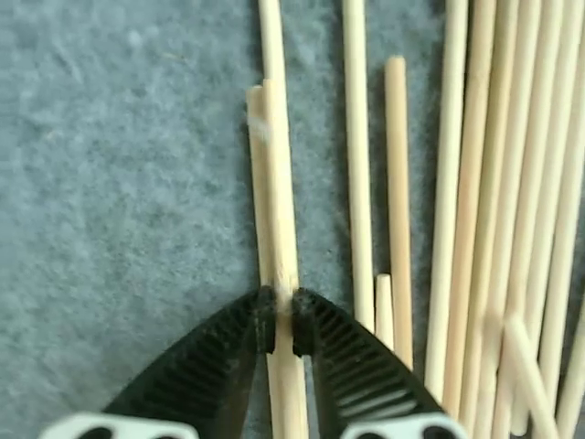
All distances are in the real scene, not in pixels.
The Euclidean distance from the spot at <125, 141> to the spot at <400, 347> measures 0.101 meters.
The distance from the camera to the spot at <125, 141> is 0.115 meters.
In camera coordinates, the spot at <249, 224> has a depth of 0.121 meters.
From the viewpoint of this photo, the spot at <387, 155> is 0.119 meters away.
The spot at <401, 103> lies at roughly 0.113 meters from the camera.
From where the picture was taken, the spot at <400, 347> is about 0.127 meters away.
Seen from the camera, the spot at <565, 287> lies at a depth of 0.125 meters.
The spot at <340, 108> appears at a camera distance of 0.116 meters.
